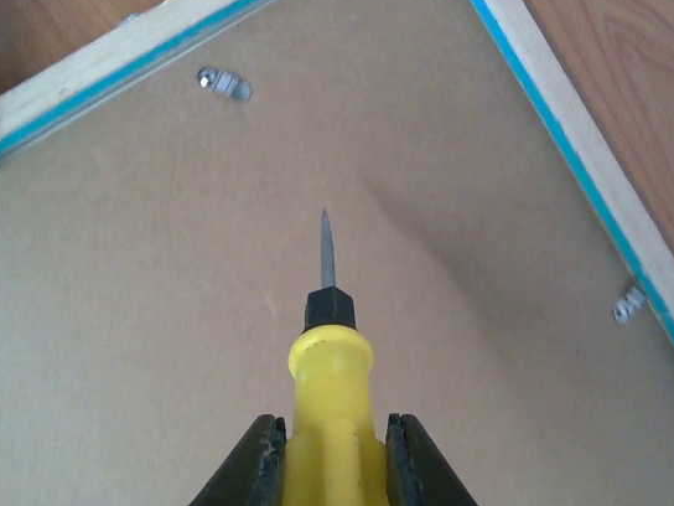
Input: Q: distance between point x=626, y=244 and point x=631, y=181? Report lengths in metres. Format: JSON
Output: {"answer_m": 0.031}
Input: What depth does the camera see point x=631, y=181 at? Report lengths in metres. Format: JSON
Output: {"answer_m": 0.218}
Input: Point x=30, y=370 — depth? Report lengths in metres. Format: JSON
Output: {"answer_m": 0.191}
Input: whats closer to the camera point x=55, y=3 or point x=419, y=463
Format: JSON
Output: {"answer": "point x=419, y=463"}
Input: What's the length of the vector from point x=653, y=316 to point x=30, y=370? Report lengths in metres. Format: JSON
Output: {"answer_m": 0.268}
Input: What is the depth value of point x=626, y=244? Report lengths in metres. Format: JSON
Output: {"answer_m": 0.209}
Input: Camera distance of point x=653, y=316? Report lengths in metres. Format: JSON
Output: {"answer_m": 0.217}
